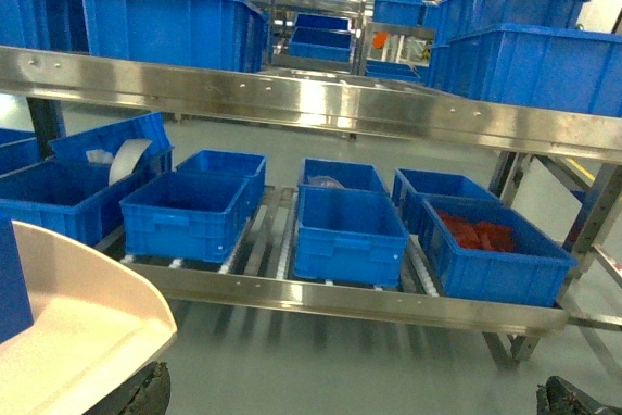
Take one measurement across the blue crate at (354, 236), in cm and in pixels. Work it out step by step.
Real span ~ 32.2 cm
Edge pixels: (298, 231), (407, 241)
Span in pixels = sqrt((407 - 298)**2 + (241 - 231)**2) = 109 px
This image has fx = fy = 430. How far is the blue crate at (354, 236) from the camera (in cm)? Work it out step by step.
Depth = focal length * real span / span in pixels = 430 * 32.2 / 109 = 127.0 cm
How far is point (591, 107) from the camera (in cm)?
100.7
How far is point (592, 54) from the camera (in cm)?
96.2
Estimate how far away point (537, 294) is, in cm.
129.9
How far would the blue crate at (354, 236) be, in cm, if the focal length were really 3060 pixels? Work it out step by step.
Depth = focal length * real span / span in pixels = 3060 * 32.2 / 109 = 904.0 cm
